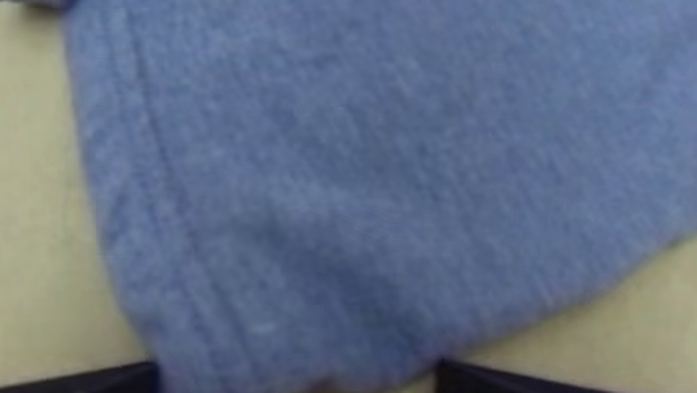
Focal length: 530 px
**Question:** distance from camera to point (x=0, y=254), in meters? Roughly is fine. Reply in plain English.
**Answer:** The z-distance from the camera to point (x=0, y=254) is 0.12m.

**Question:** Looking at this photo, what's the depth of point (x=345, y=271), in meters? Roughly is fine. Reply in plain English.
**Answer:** Point (x=345, y=271) appears at a camera distance of 0.12m.

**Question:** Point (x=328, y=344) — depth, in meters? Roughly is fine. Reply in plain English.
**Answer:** The camera's distance to point (x=328, y=344) comes out to 0.12m.

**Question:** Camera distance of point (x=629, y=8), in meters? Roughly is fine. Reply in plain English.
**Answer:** The range from the camera to point (x=629, y=8) is 0.16m.

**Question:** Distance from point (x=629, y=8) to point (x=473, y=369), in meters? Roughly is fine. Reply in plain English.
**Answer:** A straight line from point (x=473, y=369) to point (x=629, y=8) would be 0.14m long.

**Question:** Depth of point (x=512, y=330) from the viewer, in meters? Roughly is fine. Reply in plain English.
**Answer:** Looking through the camera, point (x=512, y=330) is about 0.12m away.

